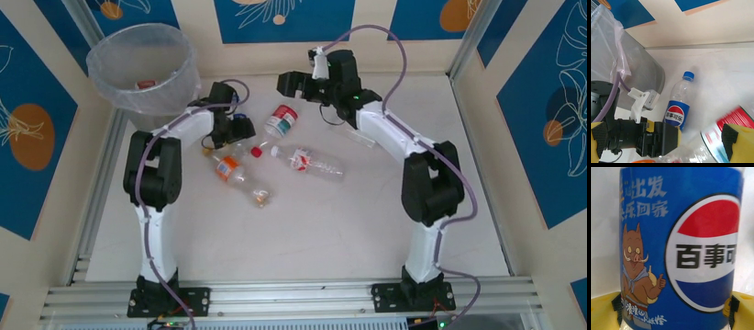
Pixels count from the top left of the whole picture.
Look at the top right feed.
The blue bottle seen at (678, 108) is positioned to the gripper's right.
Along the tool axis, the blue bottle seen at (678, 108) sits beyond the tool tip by 19.3 centimeters.
